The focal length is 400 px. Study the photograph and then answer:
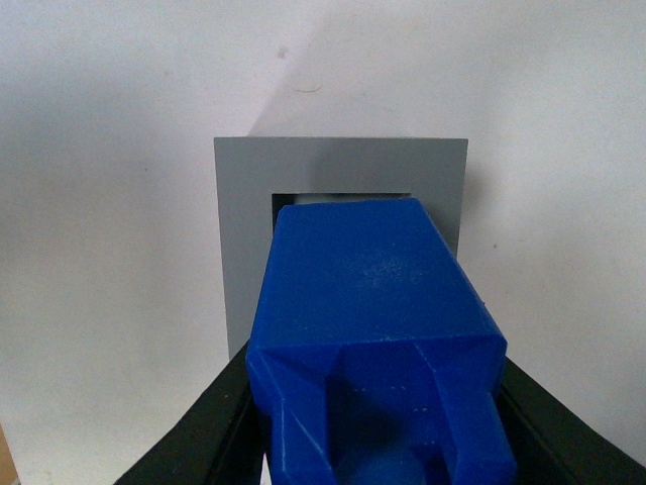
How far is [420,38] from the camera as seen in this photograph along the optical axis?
0.211m

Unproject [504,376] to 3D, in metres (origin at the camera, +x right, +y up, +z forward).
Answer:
(0.034, -0.024, 0.075)

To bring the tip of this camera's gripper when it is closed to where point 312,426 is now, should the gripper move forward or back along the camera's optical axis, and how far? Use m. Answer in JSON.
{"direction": "back", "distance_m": 0.036}

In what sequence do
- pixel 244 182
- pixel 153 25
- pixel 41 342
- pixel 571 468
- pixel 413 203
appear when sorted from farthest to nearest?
pixel 41 342 → pixel 153 25 → pixel 244 182 → pixel 413 203 → pixel 571 468

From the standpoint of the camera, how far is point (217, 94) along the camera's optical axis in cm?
21.2

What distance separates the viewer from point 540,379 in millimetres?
269

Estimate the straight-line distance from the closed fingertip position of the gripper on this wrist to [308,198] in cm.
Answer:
6.5

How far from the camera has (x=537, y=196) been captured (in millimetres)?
238

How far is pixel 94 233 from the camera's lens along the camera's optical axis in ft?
0.730

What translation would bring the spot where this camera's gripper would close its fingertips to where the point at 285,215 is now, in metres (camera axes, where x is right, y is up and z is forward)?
(-0.019, 0.032, 0.016)

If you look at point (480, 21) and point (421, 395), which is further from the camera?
point (480, 21)

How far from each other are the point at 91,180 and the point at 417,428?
214 mm

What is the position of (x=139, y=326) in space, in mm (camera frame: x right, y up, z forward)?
(-109, -47, 237)

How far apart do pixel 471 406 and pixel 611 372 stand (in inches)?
10.87

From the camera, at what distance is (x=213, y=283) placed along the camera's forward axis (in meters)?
0.235

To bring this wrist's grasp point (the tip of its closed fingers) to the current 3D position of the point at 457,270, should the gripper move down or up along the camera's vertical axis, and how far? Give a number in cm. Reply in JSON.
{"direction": "up", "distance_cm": 1.8}

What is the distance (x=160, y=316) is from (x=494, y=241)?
20.4 cm

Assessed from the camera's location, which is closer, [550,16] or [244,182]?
[244,182]

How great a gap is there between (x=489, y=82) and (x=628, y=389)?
9.13 inches

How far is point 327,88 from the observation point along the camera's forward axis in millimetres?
214

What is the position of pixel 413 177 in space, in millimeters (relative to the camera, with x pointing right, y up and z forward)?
(32, 25, 144)

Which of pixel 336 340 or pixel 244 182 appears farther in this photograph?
pixel 244 182

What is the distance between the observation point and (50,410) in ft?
0.798

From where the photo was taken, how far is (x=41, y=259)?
8.78 inches

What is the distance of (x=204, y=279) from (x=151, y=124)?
8.9cm

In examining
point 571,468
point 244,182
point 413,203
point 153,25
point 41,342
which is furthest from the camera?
point 41,342

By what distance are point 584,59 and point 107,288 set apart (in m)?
0.299
